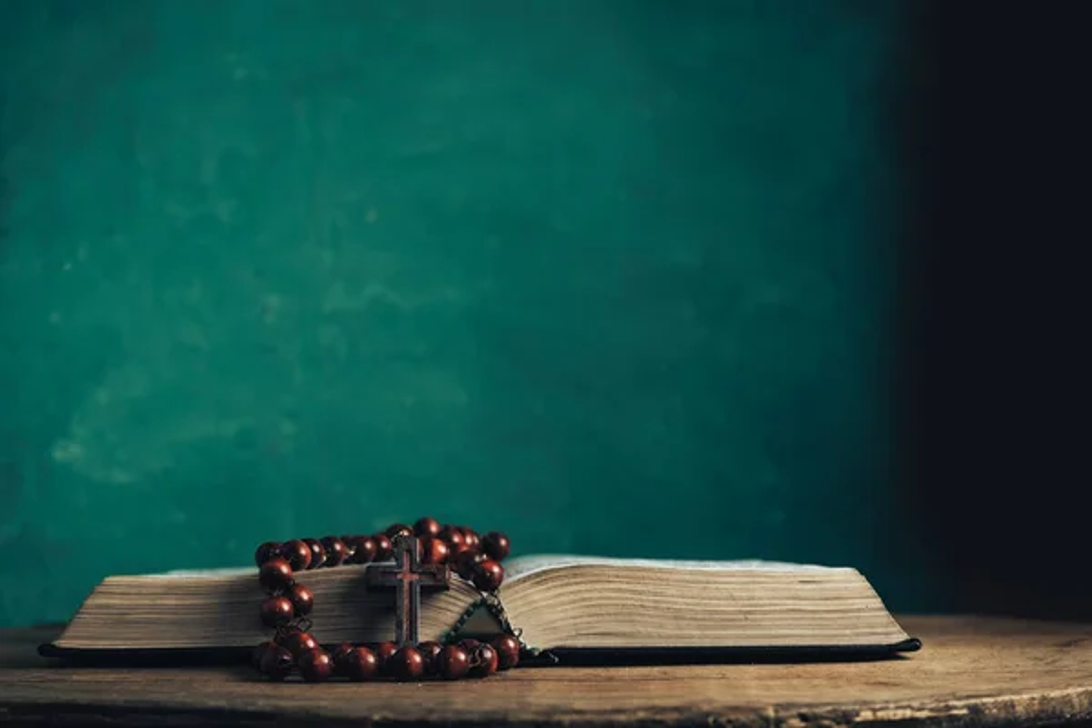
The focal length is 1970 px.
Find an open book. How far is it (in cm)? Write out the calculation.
Position in the image: (530, 606)
Endpoints: (42, 650), (887, 614)
Size in the image = √((887 − 42)² + (650 − 614)²) = 846 px
True size ≈ 30.3 cm
Depth = focal length × true size / size in the image = 1970 × 30.3 / 846 = 70.6 cm
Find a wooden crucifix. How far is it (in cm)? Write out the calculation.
Position in the image: (408, 586)
Endpoints: (406, 643), (408, 535)
Size in the image = √((408 − 406)² + (643 − 535)²) = 108 px
True size ≈ 3.7 cm
Depth = focal length × true size / size in the image = 1970 × 3.7 / 108 = 67.5 cm
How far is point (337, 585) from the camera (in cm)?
69.7
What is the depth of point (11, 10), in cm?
99.6
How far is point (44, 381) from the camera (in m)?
0.995
